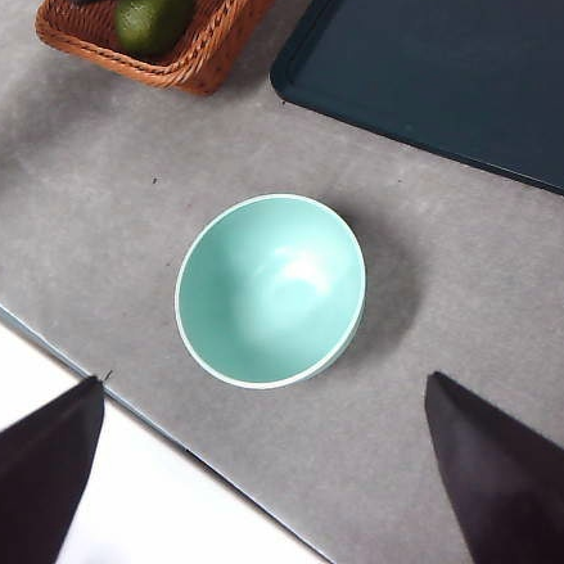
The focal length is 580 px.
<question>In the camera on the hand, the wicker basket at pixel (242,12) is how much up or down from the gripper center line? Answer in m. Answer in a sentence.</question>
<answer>The wicker basket is 0.084 meters up.</answer>
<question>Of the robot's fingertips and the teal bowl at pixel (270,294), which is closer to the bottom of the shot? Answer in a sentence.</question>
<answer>The robot's fingertips are nearer the bottom of the shot than the teal bowl at pixel (270,294).</answer>
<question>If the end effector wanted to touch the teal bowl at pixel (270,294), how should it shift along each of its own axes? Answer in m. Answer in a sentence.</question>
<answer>Go 0.004 meters right, 0.097 meters down and 0.254 meters forward.</answer>
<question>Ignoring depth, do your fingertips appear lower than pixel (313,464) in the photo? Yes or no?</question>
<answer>No.</answer>
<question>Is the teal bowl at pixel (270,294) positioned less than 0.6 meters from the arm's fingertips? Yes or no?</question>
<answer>yes</answer>
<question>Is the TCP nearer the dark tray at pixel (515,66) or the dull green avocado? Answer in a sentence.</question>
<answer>Go with the dark tray.</answer>
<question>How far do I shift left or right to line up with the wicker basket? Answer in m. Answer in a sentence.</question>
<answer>It's 0.017 meters left.</answer>
